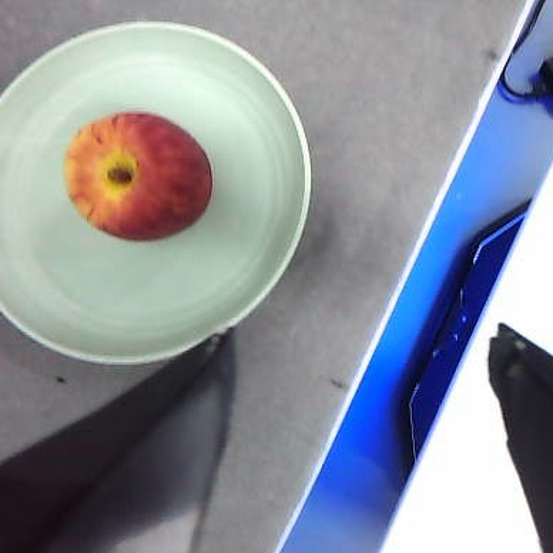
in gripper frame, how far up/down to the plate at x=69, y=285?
Down by 9.9 cm.
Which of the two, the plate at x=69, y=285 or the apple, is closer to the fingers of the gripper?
The apple.
